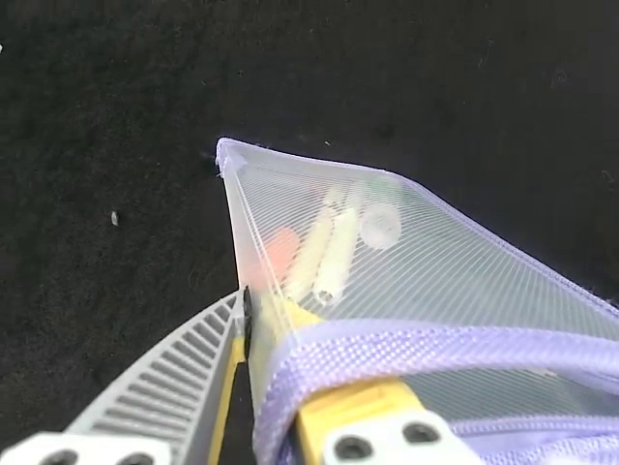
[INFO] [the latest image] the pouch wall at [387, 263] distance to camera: 22 cm
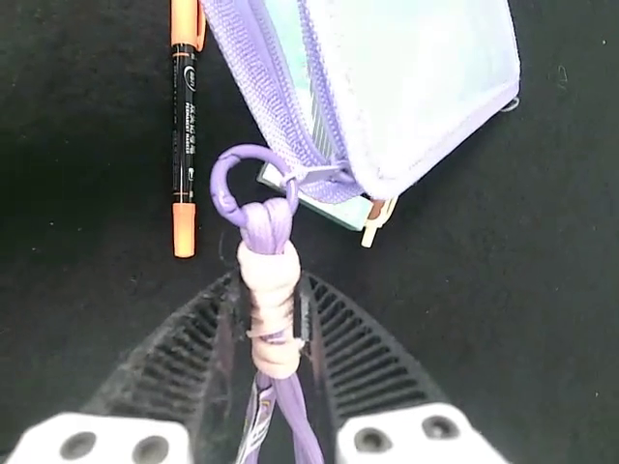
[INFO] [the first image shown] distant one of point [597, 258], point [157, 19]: point [597, 258]
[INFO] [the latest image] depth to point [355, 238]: 24 cm
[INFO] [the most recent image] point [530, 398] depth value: 28 cm
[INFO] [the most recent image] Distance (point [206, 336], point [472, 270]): 21 cm
